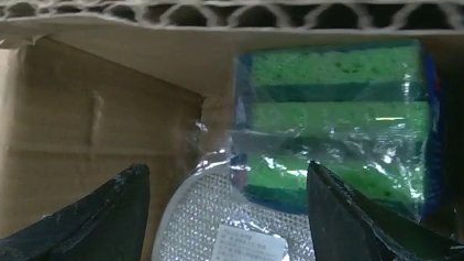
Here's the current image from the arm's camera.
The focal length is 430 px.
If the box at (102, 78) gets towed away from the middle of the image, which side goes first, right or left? Left
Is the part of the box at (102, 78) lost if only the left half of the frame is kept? No
